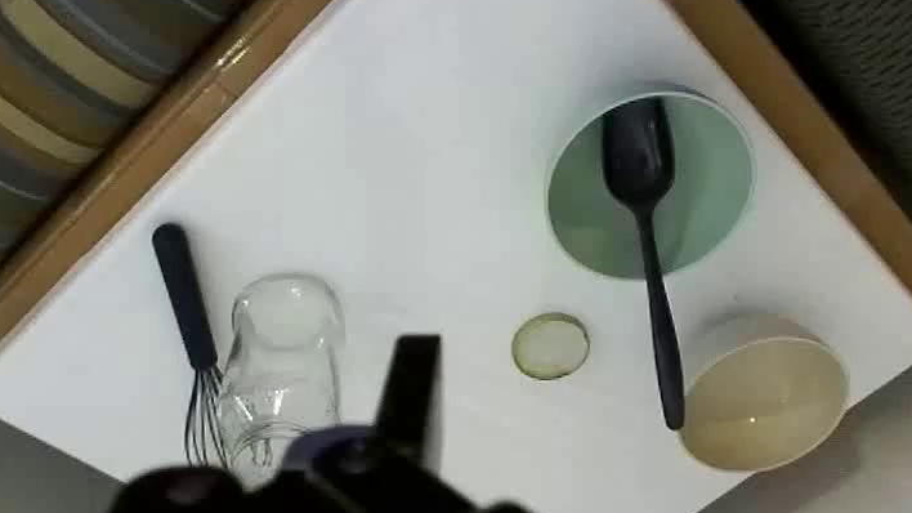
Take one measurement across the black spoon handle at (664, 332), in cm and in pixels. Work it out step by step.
True size ≈ 16.1 cm
Edge pixels: (649, 211), (677, 431)
Size in pixels = √((677 - 649)² + (431 - 211)²) = 222 px
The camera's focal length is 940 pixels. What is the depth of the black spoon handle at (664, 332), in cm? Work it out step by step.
Depth = focal length × true size / size in pixels = 940 × 16.1 / 222 = 68.2 cm
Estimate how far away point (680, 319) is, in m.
0.81
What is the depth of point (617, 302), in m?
0.80
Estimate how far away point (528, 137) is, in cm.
70.1
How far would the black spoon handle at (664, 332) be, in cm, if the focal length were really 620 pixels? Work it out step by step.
Depth = focal length × true size / size in pixels = 620 × 16.1 / 222 = 45.0 cm
